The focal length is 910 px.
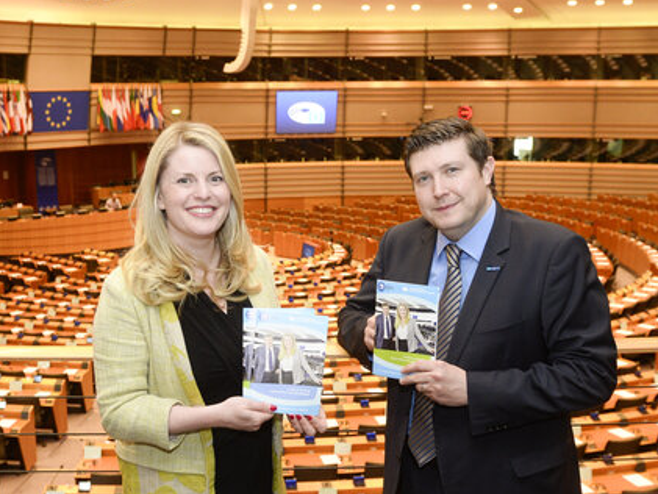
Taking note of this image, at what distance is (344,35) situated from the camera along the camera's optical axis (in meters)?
30.0

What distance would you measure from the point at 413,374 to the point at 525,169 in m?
28.5

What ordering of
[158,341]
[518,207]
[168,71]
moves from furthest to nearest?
1. [168,71]
2. [518,207]
3. [158,341]

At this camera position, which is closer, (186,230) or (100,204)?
(186,230)

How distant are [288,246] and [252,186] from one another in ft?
22.9

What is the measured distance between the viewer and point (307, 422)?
7.31 feet

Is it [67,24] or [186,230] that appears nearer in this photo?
[186,230]

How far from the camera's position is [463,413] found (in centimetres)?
227

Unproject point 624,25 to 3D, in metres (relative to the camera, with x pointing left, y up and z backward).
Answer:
(-8.94, 6.72, -29.01)

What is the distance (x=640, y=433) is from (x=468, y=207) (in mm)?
6503

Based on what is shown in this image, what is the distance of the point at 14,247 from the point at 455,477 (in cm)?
2235

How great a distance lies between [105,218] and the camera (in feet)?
82.2

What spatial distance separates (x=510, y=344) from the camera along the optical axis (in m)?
2.25

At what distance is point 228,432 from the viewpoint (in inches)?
88.3

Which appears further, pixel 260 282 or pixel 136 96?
pixel 136 96

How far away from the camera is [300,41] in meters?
29.9

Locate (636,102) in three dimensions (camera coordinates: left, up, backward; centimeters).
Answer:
(-936, 440, -2905)

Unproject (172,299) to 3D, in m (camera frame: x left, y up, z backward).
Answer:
(0.38, -0.13, -2.17)

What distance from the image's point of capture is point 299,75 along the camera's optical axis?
100 feet

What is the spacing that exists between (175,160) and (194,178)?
7 cm

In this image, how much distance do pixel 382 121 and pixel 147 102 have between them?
7758 mm

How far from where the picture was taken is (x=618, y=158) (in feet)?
97.4

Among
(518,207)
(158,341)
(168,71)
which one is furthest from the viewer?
(168,71)
